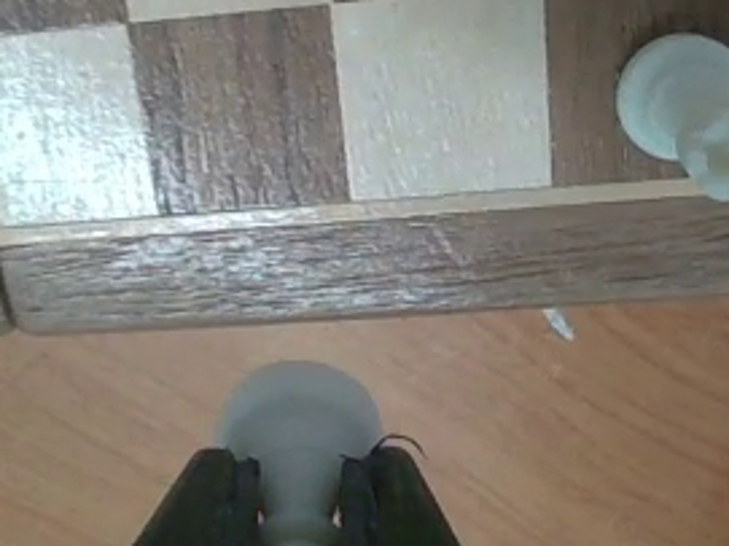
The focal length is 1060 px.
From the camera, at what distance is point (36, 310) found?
0.17 meters

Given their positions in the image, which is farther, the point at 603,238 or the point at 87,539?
the point at 87,539

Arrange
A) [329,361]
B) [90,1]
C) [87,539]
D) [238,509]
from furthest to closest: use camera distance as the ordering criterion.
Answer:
[87,539] > [329,361] > [90,1] > [238,509]

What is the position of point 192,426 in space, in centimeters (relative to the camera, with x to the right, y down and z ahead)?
(-3.4, 3.0, 21.2)

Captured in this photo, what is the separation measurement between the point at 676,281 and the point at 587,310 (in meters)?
0.03

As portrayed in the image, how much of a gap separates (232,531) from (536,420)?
139mm

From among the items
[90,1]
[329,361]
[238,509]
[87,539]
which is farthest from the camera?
[87,539]

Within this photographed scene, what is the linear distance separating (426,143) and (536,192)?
0.02m

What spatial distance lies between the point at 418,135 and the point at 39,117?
0.187ft

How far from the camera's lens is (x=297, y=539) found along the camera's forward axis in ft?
0.29

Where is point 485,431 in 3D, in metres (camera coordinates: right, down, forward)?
(0.023, 0.030, 0.209)

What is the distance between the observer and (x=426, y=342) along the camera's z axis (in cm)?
20.1

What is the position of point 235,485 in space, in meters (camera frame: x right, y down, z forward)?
(-0.010, 0.016, 0.082)

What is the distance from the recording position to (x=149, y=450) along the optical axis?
215 millimetres

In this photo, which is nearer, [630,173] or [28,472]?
[630,173]

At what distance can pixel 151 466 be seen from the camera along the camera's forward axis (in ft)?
0.71

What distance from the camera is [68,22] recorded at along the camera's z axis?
148 mm

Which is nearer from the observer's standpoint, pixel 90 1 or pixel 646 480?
pixel 90 1

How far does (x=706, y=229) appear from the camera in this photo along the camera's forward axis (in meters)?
0.16

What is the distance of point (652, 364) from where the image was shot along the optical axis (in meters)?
0.20

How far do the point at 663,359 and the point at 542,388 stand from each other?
0.02 metres

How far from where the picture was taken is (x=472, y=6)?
0.15 meters
